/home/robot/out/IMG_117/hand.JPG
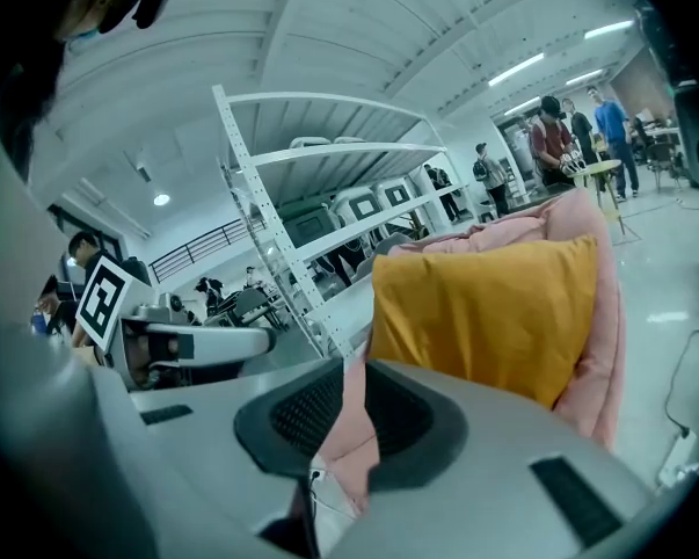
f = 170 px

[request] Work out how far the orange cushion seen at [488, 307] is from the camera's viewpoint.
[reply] about 9.6 in
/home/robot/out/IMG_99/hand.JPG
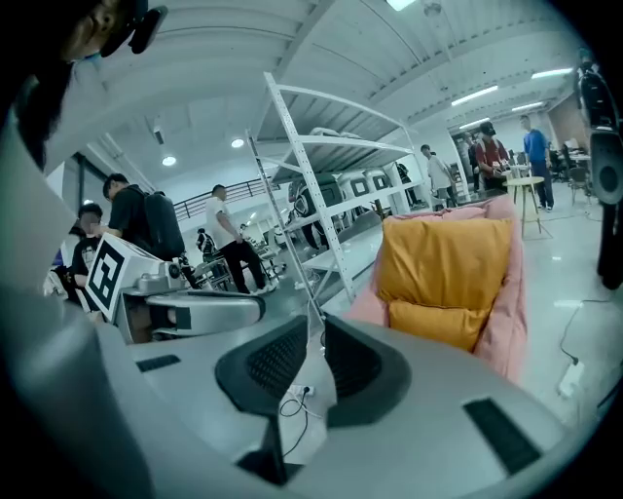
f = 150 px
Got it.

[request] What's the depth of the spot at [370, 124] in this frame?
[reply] about 55.0 in
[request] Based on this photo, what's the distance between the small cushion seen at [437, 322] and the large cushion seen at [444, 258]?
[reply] about 8.4 in
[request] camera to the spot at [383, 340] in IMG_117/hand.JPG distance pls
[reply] about 17.2 in
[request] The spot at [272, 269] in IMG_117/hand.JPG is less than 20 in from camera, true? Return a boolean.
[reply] false
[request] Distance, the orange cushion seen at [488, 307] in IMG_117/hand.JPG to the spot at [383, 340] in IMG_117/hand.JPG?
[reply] about 10.4 in
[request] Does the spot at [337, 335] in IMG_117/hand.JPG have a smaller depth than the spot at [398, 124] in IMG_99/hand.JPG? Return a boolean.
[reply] true
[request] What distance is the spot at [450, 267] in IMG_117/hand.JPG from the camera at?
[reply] about 12.3 in
